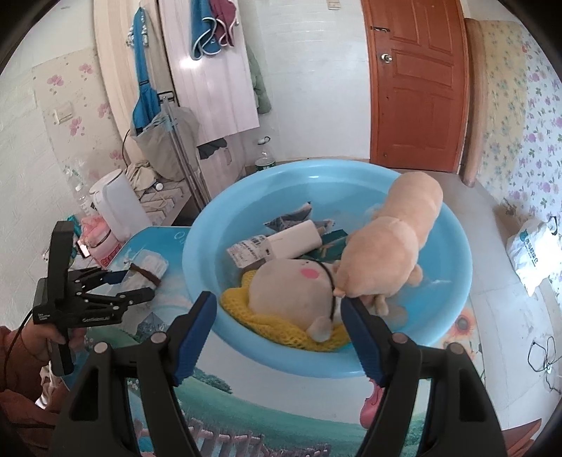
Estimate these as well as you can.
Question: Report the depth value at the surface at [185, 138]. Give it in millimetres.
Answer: 739 mm

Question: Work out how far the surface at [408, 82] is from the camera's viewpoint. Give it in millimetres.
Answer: 998 mm

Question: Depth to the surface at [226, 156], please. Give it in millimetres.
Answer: 1222 mm

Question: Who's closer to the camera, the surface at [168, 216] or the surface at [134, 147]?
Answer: the surface at [168, 216]

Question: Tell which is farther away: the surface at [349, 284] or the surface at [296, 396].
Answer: the surface at [296, 396]

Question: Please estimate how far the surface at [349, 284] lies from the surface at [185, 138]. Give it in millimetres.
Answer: 866 mm

